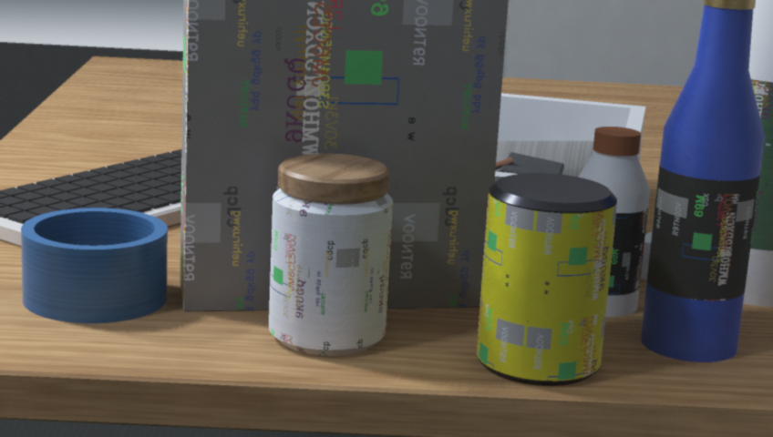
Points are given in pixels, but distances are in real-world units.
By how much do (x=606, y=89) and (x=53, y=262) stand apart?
992 millimetres

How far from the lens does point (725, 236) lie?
85.5cm

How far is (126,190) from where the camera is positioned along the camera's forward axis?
1.119 metres

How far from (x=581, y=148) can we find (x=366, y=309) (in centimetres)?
34.0

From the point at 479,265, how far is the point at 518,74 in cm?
282.3

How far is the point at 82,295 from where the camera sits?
88.0cm

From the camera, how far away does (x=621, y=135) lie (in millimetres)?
928

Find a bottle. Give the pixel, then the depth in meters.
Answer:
[706,197], 0.849 meters

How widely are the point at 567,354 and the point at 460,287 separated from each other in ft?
0.458

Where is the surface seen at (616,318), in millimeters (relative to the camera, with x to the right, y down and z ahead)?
(152, 66, 946)

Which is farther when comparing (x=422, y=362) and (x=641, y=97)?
(x=641, y=97)

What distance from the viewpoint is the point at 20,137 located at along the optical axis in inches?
52.86

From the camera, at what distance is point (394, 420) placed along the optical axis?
816mm

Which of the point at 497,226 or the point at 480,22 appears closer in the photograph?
the point at 497,226

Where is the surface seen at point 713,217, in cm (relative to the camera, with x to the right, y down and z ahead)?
(19.4, -0.1, 85.1)

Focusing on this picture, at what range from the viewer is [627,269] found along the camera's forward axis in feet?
3.089

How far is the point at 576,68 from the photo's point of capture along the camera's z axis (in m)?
3.719

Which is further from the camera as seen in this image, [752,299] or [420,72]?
[752,299]
